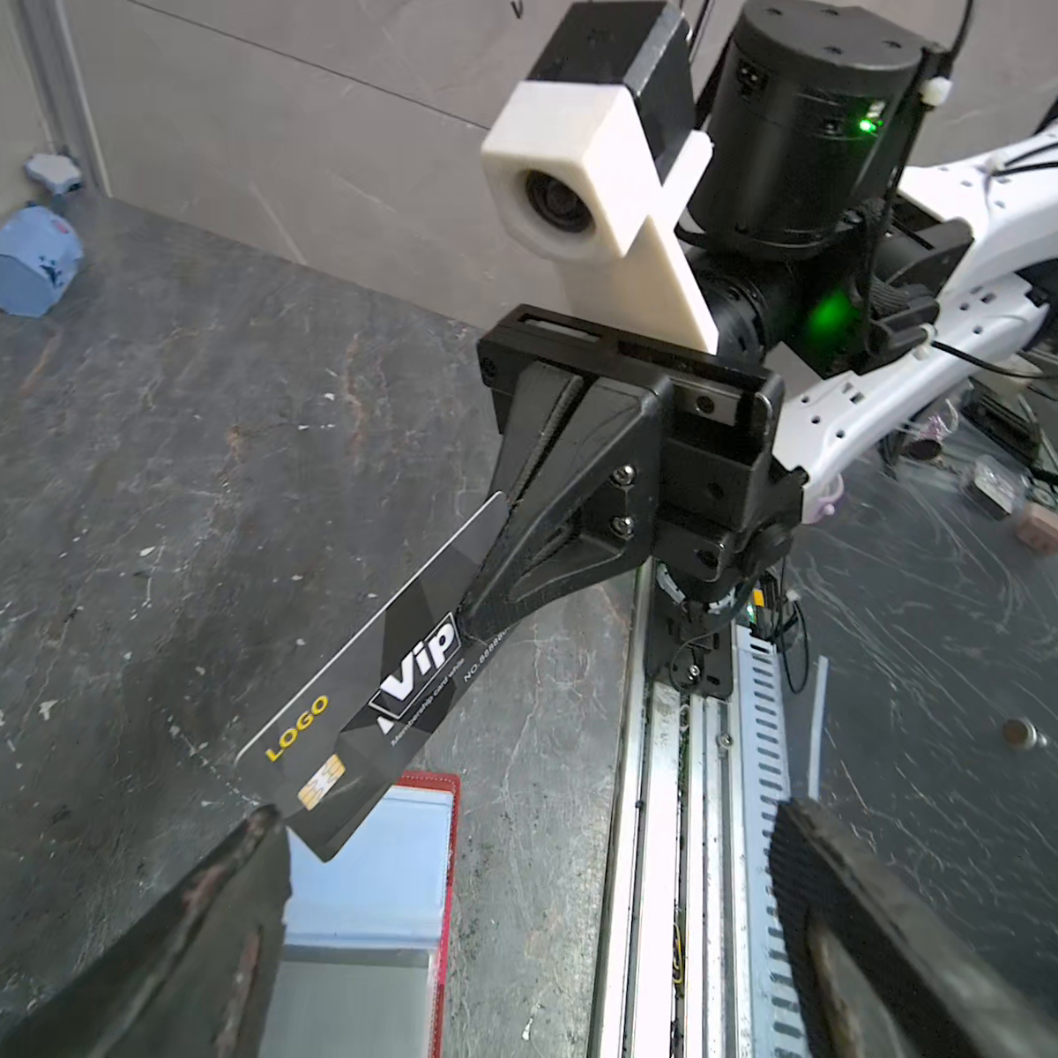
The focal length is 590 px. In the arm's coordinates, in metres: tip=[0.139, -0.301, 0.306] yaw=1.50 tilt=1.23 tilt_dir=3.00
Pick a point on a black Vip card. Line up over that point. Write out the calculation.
Black Vip card: at (368, 697)
Where the gripper would land: (419, 1019)
Gap right in the picture ≈ -0.033 m
Gap up in the picture ≈ 0.039 m
Picture right, in the arm's axes = (cos(yaw), sin(yaw)) = (cos(1.50), sin(1.50)) = (0.071, 0.997)
Picture up, in the arm's axes = (-sin(yaw), cos(yaw)) = (-0.997, 0.071)
Move = gap right × picture right + gap up × picture up = -0.033 × (0.071, 0.997) + 0.039 × (-0.997, 0.071) = (-0.041, -0.030) m
Goal = tip + move = (0.139, -0.301) + (-0.041, -0.030) = (0.098, -0.331) m
Length of the move = √((-0.041)² + (-0.030)²) = 0.051 m
Lined up before moving (within 0.02 m)? 0.051 ≥ 0.02, so no
